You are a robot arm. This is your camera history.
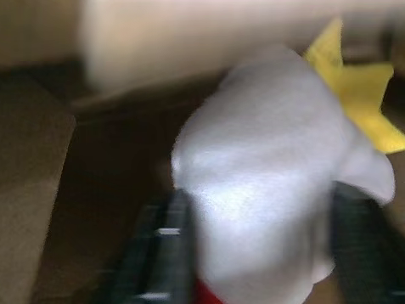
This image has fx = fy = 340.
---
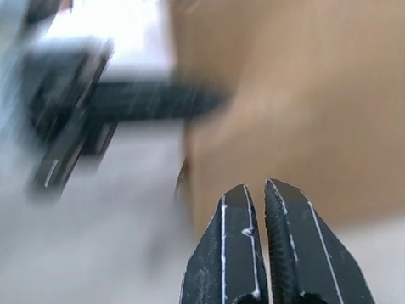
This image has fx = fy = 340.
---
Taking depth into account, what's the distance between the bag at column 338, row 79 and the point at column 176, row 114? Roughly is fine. About 3 in.
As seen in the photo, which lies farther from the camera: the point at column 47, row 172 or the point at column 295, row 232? The point at column 47, row 172 is more distant.
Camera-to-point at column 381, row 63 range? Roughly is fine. About 6 in from the camera.
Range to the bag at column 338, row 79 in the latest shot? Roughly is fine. 6 in from the camera.
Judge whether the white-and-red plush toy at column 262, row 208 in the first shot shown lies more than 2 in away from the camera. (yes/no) yes
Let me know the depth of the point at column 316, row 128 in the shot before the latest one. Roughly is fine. 4 in or so.
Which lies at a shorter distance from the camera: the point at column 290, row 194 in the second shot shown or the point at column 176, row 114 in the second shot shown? Going with the point at column 290, row 194 in the second shot shown.
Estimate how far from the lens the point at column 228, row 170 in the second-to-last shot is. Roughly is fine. Looks like 4 in.
